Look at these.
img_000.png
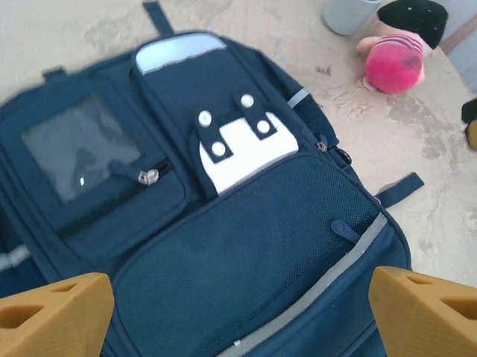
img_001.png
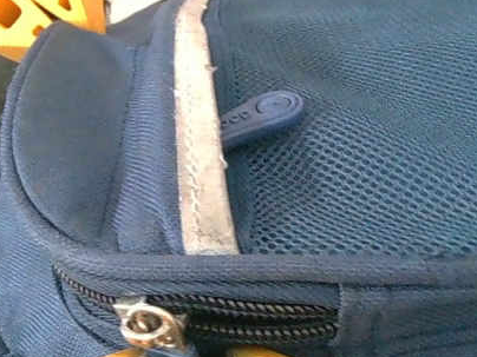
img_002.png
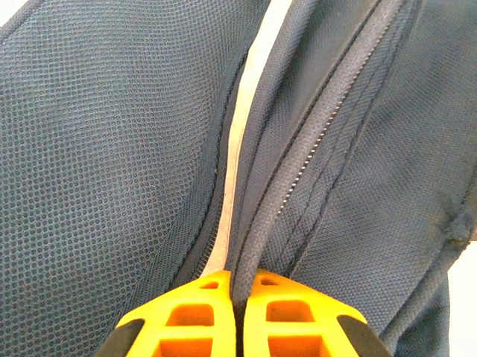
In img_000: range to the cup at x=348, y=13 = 19.1 inches
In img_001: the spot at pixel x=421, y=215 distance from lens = 3.5 inches
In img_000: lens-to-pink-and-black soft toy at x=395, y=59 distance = 17.6 inches
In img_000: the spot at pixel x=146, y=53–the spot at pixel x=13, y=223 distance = 7.9 inches
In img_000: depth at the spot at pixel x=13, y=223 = 9.3 inches
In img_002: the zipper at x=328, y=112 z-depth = 2.6 inches
